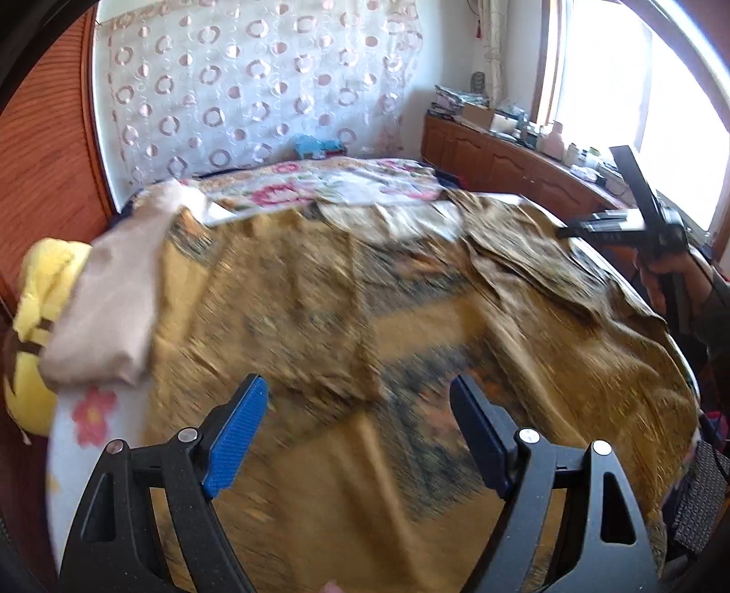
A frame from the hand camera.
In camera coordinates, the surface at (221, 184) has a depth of 40.5 in.
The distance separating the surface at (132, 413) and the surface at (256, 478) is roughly 3.9 in.
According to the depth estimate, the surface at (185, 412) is 5.3 in from the camera.
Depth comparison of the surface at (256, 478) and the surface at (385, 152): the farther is the surface at (385, 152).
